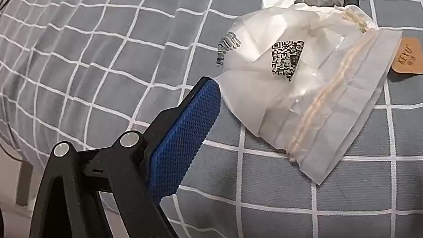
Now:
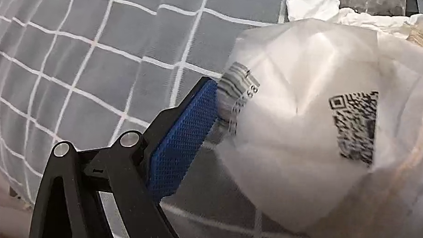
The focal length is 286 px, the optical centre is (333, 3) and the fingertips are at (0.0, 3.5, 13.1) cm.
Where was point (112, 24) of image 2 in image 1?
[139, 25]
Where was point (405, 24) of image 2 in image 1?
[341, 10]
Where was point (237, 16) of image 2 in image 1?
[232, 14]
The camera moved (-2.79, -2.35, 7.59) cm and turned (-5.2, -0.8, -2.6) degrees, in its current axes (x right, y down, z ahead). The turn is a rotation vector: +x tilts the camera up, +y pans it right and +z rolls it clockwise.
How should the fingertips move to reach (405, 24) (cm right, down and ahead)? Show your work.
In image 1: (341, 10)
Lens distortion: small
Corrected for the turn = (341, 10) rotated by (5.2, 0.8, 2.6) degrees = (345, -16)
Shift in x = 345 - 405 = -60 px
Pixels from centre = 345 - 333 = 12 px
Depth = (focal length * move right - pixels from centre * move ahead) / shift = (286 * (-2.79) - 12 * 7.59) / (-60) = (-797.94 - 91.08) / (-60) = -889.02 / (-60) = 14.8 cm
Right of the camera = (x - centre x) * depth / focal length = (405 - 333) * 14.8 / 286 = 3.7 cm
Down from the camera = (y - centre y) * depth / focal length = (24 - 3) * 14.8 / 286 = 1.1 cm
Offset = (right, down, depth) - fingertips = (3.7, 1.1, 14.8) - (0.0, 3.5, 13.1) = (3.7, -2.4, 1.7) cm
Between the fingers? no
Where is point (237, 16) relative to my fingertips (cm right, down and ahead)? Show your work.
In image 1: (232, 14)
Lens distortion: small
Corrected for the turn = (232, 14) rotated by (5.2, 0.8, 2.6) degrees = (237, -16)
Shift in y = -16 - 16 = -32 px
Pixels from centre = -16 - 3 = -19 px
Depth = (focal length * move down - pixels from centre * move ahead) / shift = (286 * (-2.35) - (-19) * 7.59) / (-32) = (-672.1 - (-144.21)) / (-32) = -527.89 / (-32) = 16.5 cm
Right of the camera ≈ -5.8 cm
Down from the camera ≈ 0.8 cm
Offset = (right, down, depth) - fingertips = (-5.8, 0.8, 16.5) - (0.0, 3.5, 13.1) = (-5.8, -2.7, 3.4) cm
Between the fingers? no
